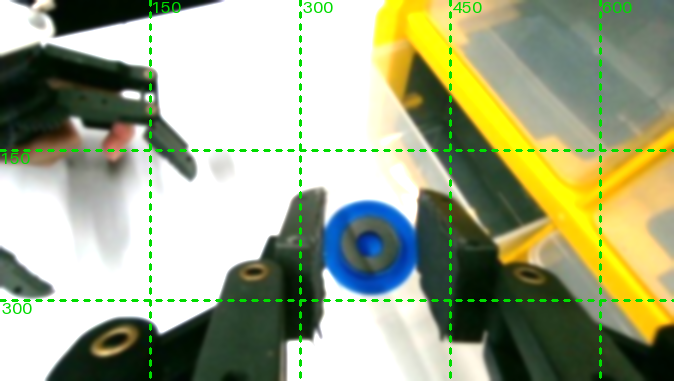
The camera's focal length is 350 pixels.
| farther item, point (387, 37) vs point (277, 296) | point (387, 37) |
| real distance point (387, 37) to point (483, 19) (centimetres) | 6.4 |
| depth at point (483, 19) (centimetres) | 14.6 |
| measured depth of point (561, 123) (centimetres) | 12.3 |
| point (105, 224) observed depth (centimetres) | 25.1 |
